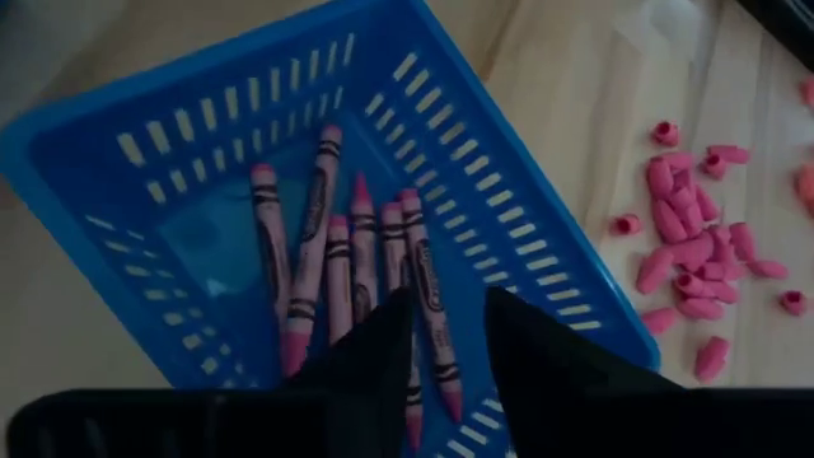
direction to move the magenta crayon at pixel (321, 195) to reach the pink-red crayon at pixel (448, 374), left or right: right
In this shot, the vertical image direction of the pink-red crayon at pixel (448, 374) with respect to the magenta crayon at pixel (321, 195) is down.
